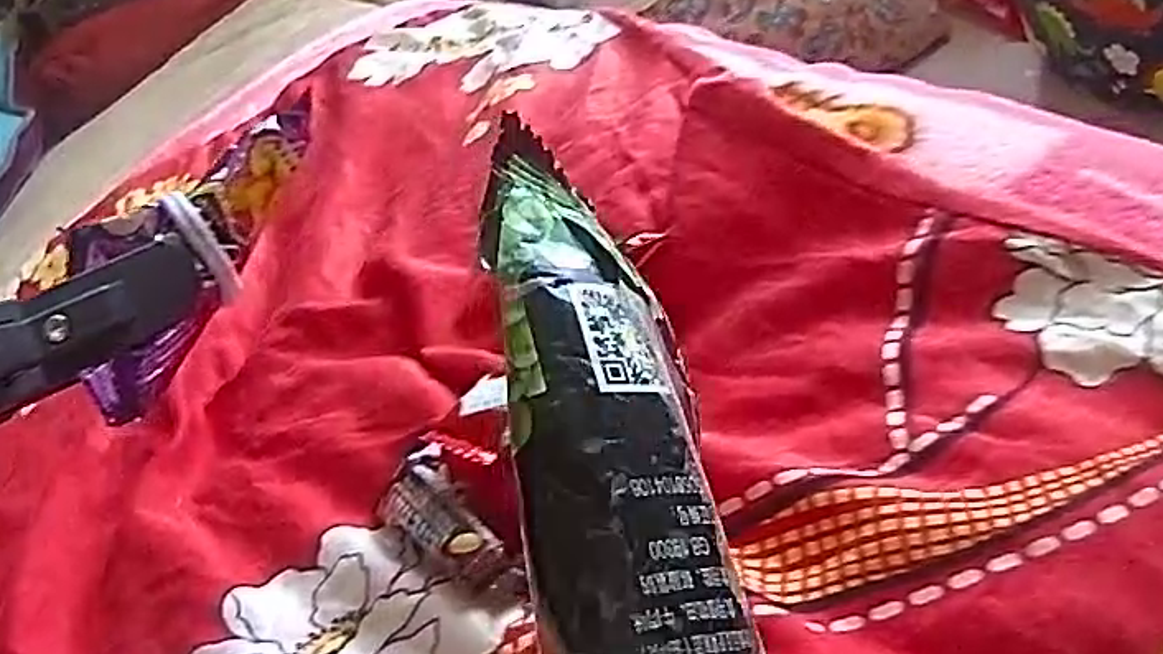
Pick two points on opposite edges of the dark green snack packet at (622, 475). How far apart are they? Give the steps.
Actual size ~ 1.8 cm
Opposite edges: (518, 502), (699, 457)
Size in pixels = sqrt((699 - 518)**2 + (502 - 457)**2) = 187 px
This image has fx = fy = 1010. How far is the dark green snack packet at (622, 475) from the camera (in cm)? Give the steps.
Distance = focal length * actual size / size in pixels = 1010 * 1.8 / 187 = 9.7 cm
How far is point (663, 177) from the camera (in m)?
0.370
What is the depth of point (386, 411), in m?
0.340
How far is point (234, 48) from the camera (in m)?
1.167
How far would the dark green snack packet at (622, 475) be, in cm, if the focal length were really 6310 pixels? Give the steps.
Distance = focal length * actual size / size in pixels = 6310 * 1.8 / 187 = 60.7 cm
